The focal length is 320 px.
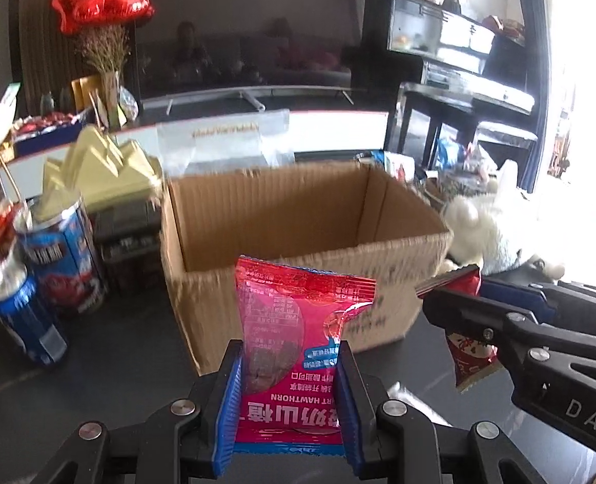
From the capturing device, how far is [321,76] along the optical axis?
1.58m

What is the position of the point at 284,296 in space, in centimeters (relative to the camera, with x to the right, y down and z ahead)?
(-0.5, 2.0, 11.4)

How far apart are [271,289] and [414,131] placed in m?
2.18

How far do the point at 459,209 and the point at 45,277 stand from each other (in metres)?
0.56

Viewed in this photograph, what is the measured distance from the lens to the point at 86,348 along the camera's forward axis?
291mm

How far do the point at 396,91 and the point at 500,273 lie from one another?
4.384 ft

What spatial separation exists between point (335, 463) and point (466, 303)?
0.656ft

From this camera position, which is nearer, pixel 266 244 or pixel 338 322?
pixel 338 322

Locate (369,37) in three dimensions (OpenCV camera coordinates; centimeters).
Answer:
(41.3, -117.9, 149.3)

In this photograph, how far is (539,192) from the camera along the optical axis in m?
1.83

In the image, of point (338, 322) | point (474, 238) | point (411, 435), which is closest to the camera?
point (411, 435)

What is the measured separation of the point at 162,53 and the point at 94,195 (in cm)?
125.5

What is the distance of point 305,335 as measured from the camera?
0.11 meters

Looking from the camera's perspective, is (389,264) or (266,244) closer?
(389,264)

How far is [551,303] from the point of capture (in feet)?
0.38

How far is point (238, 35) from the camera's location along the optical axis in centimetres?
129.9

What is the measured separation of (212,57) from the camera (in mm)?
1327

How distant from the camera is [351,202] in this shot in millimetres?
377

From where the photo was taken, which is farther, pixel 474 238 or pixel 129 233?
pixel 474 238

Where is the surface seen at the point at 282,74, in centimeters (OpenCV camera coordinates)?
(-7.7, -89.7, 151.2)

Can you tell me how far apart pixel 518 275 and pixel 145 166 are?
62.8 cm

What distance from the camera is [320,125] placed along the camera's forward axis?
4.694 feet

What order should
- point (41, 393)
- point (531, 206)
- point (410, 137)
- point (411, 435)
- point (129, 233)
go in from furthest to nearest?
point (410, 137), point (531, 206), point (129, 233), point (41, 393), point (411, 435)
